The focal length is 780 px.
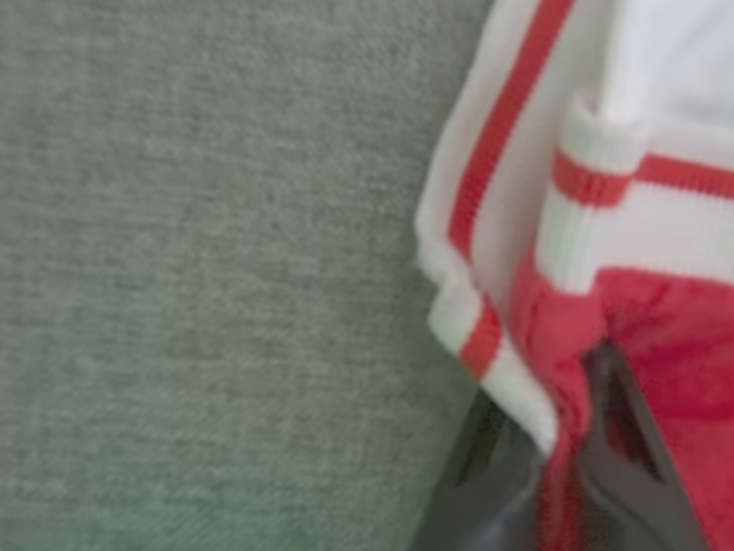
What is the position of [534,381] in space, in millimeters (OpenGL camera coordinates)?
(18, -12, -84)

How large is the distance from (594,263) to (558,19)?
30 millimetres

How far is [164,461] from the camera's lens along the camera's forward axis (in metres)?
0.097

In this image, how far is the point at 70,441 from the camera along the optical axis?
0.322 feet

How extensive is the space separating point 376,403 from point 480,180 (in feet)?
0.098

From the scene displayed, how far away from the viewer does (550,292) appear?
87 millimetres

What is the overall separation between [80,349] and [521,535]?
5.6 cm

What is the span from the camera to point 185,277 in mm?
97

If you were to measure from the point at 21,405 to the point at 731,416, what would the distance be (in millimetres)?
85

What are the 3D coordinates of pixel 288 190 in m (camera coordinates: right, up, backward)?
(-0.009, 0.010, -0.096)

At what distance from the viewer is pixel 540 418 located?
8.1 centimetres

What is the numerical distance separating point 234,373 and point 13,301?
0.026 meters

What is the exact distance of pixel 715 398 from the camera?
90mm

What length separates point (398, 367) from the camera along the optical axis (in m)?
0.095

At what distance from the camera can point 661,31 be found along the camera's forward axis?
8.8cm

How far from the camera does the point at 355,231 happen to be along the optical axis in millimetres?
95

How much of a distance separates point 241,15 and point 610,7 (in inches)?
1.72

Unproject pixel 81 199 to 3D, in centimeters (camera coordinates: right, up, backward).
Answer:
(-3.2, 0.9, -9.8)
